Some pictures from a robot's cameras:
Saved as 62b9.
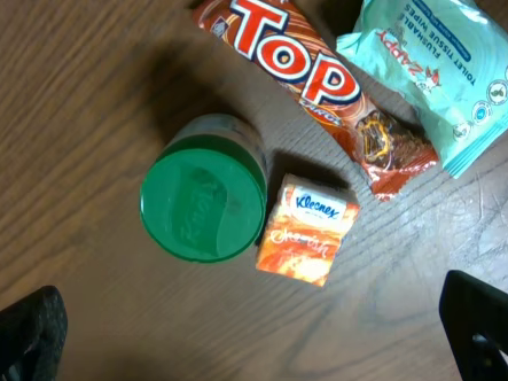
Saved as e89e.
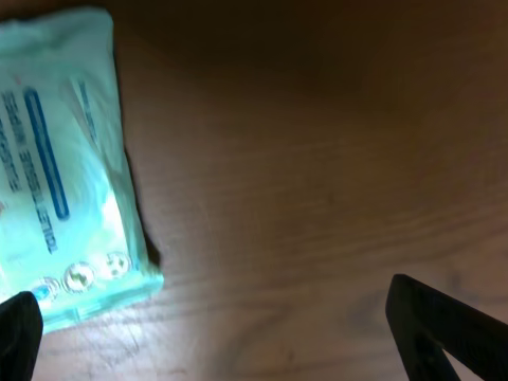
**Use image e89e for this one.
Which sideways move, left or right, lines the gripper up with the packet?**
Left.

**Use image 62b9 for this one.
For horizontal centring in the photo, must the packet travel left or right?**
Left.

